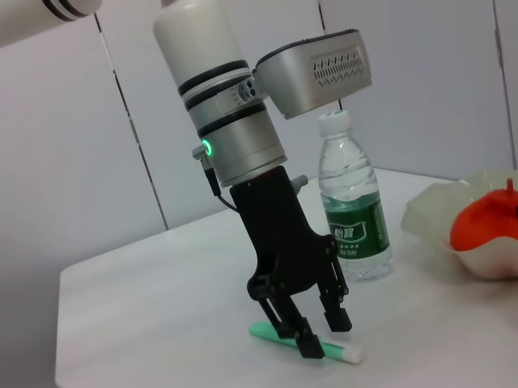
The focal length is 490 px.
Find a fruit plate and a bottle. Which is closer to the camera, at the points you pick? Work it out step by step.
Fruit plate: at (432, 212), depth ≈ 55.5 cm
Bottle: at (348, 182), depth ≈ 49.2 cm
Depths: 49.2 < 55.5
Closer: bottle
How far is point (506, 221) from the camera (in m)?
0.449
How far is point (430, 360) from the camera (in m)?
0.378
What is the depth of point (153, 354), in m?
0.493
